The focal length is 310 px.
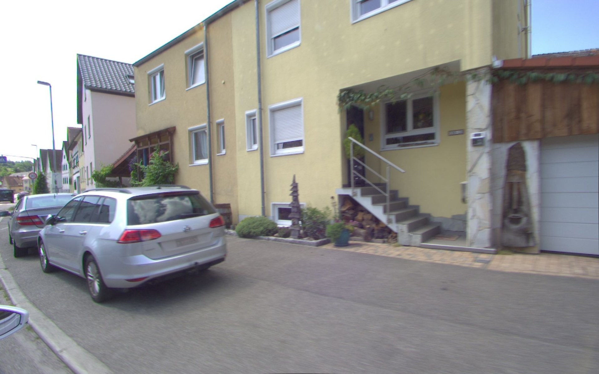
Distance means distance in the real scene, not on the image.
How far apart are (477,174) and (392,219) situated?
6.05ft

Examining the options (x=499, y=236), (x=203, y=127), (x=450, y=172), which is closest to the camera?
(x=499, y=236)

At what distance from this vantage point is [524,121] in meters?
5.40

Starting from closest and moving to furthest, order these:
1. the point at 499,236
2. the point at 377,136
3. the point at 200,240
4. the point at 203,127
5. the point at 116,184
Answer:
the point at 200,240 < the point at 499,236 < the point at 377,136 < the point at 203,127 < the point at 116,184

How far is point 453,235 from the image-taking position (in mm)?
7134

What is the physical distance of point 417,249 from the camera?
6.26 metres

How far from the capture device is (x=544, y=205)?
5.48 m

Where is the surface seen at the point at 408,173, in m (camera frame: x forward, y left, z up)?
(7.80, -2.76, 0.47)

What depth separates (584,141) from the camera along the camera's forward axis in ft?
16.9

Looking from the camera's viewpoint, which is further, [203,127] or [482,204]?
[203,127]

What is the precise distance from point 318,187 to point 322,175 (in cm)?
29

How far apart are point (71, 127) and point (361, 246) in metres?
60.4

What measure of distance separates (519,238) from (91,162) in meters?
22.9

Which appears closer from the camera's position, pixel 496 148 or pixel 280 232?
pixel 496 148

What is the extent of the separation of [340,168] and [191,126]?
664 centimetres

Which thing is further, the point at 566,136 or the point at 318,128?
the point at 318,128

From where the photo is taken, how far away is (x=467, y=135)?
6.91m

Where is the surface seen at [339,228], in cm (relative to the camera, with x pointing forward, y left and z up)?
(656, -85, -74)

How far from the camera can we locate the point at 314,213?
24.2 ft

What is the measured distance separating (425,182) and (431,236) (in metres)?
1.40

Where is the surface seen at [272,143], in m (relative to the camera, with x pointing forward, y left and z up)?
(8.89, 0.81, 1.38)

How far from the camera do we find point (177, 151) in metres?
12.1

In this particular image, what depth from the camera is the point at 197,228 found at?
4237 mm
